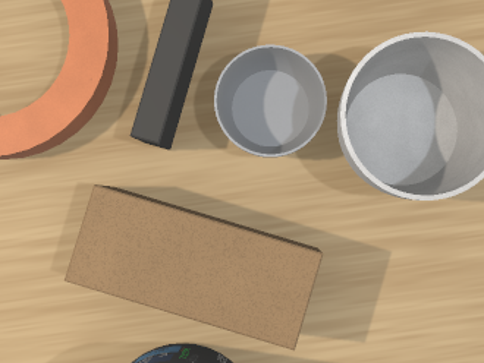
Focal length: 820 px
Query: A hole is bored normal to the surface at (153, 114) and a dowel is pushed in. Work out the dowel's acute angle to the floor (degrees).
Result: approx. 90 deg
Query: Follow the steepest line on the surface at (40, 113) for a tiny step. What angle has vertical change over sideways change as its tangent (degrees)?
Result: approx. 0 deg
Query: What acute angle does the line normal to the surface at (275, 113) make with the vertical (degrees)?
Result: approx. 0 deg
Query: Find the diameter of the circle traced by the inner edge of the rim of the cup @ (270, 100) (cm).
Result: approx. 4.8 centimeters
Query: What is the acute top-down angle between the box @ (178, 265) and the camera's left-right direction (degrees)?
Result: approx. 17 deg
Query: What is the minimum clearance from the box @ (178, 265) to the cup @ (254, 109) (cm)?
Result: approx. 3.3 centimeters
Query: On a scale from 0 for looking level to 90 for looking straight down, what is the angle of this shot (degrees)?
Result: approx. 87 deg
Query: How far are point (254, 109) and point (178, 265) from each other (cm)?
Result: approx. 9.0 centimeters
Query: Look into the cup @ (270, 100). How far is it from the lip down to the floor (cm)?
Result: approx. 3.0 centimeters
